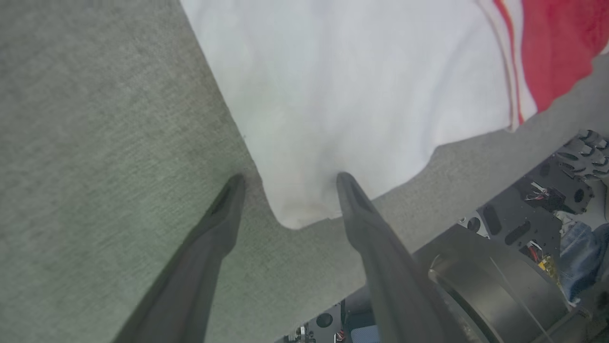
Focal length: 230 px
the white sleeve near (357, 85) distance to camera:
10 cm
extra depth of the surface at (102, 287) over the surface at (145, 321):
5 cm
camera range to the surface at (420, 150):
11 cm
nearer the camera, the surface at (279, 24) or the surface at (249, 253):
the surface at (279, 24)
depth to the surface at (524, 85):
11 cm
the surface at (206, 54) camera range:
8 cm
